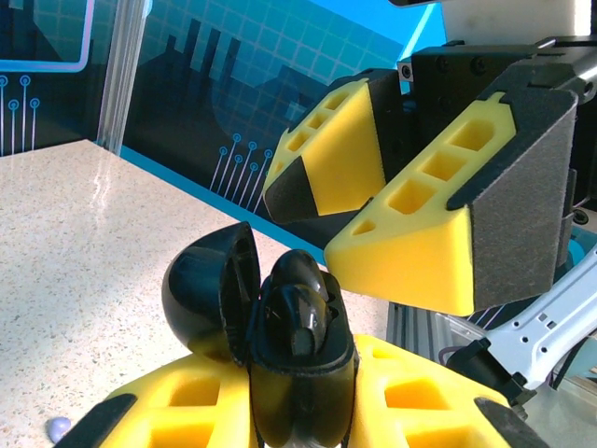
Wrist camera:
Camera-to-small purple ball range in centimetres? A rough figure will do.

31 cm, roughly.

